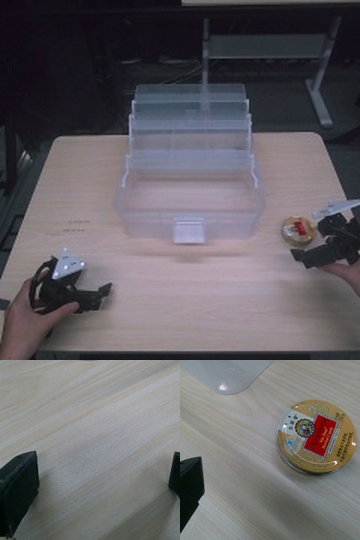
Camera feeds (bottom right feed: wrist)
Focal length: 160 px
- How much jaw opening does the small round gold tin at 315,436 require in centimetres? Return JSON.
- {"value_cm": 7.0}
